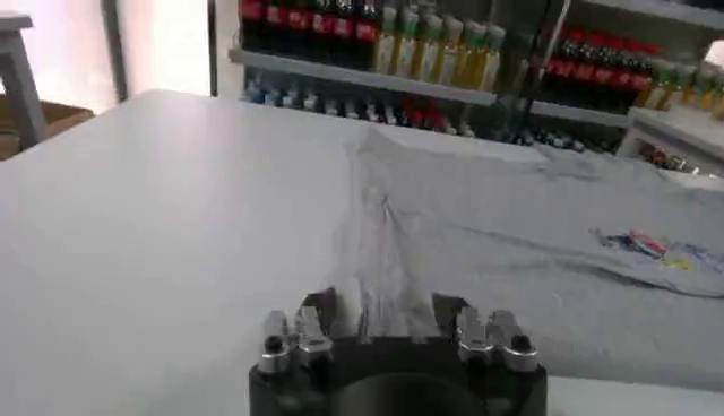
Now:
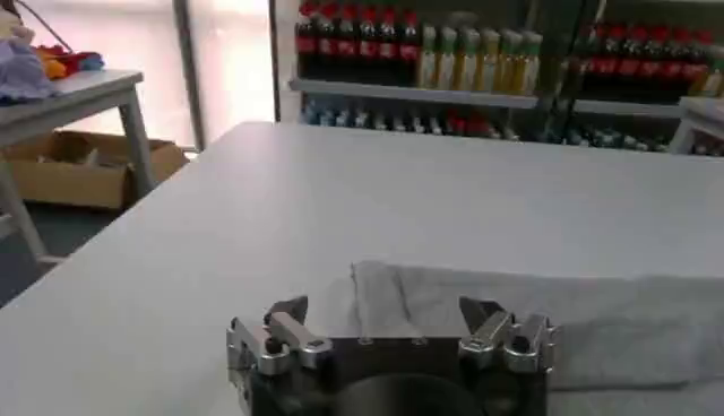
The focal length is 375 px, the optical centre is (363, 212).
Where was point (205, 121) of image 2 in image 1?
[130, 93]
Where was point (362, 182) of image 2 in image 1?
[303, 179]
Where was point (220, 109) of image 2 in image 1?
[149, 77]
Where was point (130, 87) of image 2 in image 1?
[11, 32]
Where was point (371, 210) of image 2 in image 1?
[312, 221]
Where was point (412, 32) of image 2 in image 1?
[371, 10]
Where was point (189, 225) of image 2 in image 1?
[21, 236]
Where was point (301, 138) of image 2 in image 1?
[229, 116]
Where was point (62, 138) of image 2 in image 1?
out of view
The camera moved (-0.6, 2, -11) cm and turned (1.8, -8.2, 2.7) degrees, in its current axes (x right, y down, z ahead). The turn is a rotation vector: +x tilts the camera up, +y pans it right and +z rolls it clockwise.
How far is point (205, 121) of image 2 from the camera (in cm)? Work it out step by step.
In image 1: (130, 93)
Lens distortion: small
With the camera's turn undone = (130, 93) rotated by (-1.8, 8.2, -2.7) degrees = (196, 123)
Shift in x = 196 - 205 = -9 px, too small to triangulate
Depth by eye ≈ 208.3 cm
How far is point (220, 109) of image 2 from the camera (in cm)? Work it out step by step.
In image 1: (149, 77)
Lens distortion: small
With the camera's turn undone = (149, 77) rotated by (-1.8, 8.2, -2.7) degrees = (212, 107)
Shift in x = 212 - 220 = -8 px, too small to triangulate
Depth by eye ≈ 204.5 cm
